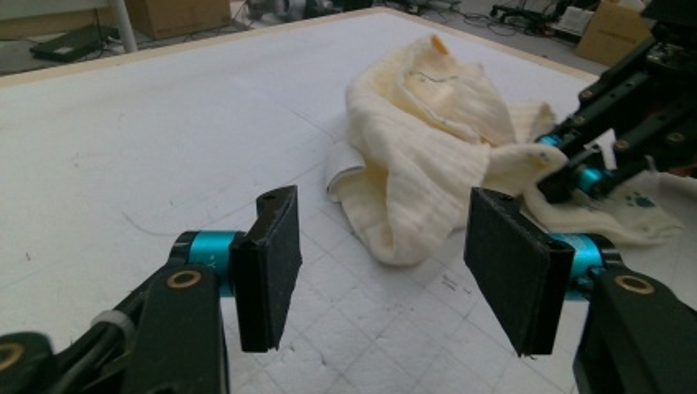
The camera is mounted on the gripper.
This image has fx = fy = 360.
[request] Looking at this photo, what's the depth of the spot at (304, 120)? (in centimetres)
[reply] 28.5 centimetres
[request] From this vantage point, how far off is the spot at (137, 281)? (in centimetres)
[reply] 16.3 centimetres
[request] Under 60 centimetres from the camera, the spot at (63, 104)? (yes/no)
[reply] yes
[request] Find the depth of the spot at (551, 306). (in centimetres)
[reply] 7.1 centimetres
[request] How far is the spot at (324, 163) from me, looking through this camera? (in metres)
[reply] 0.244 metres
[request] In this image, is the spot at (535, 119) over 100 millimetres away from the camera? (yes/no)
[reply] yes
